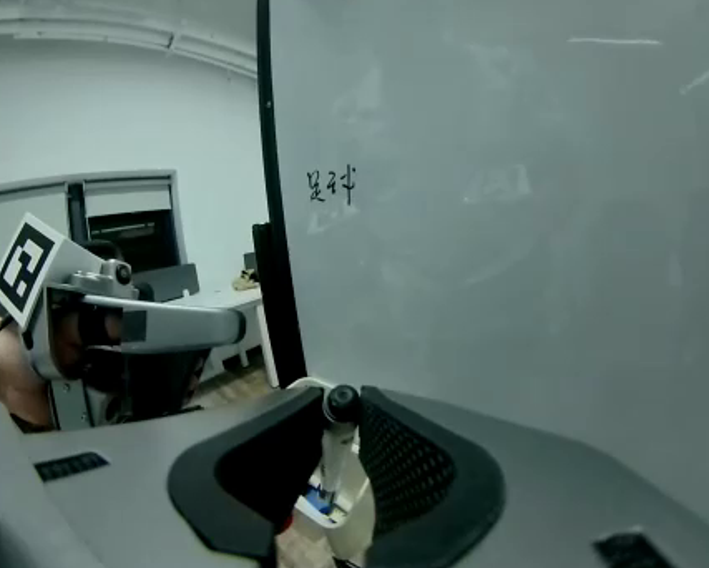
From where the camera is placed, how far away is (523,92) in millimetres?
101

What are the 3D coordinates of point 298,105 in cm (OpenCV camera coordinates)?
(-4.8, -15.4, 18.3)

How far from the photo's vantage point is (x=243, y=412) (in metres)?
0.08

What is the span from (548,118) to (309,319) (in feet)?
0.79

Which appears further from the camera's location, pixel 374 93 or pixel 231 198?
pixel 231 198

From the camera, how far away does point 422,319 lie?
176 millimetres

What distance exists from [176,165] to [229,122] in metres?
0.69

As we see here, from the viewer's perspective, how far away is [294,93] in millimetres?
181

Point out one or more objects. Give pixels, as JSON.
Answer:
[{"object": "white marker", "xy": [329, 460]}]

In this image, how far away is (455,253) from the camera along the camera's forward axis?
0.495 ft

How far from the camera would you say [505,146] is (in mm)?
117

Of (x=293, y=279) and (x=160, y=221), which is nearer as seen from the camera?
(x=293, y=279)

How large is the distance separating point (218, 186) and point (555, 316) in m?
2.43

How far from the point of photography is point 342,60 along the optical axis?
15.0 centimetres

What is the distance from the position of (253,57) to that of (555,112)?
2.75 metres

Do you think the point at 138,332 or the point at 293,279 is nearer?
the point at 138,332

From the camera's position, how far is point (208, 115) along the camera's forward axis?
1.77m

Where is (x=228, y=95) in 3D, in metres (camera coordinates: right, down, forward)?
(-1.206, -1.794, 1.863)
